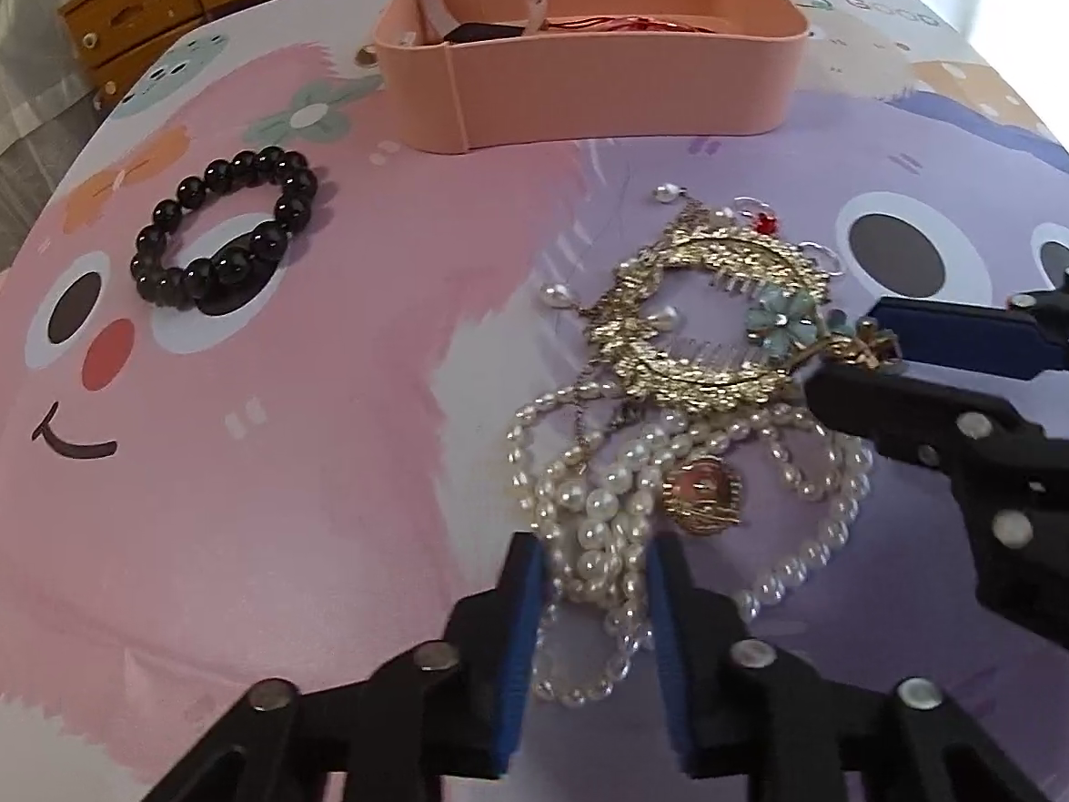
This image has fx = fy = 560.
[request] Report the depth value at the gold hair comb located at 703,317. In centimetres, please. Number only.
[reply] 16.5
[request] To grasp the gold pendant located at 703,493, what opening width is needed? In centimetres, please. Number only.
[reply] 2.1
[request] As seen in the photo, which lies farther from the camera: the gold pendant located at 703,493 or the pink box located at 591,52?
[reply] pink box
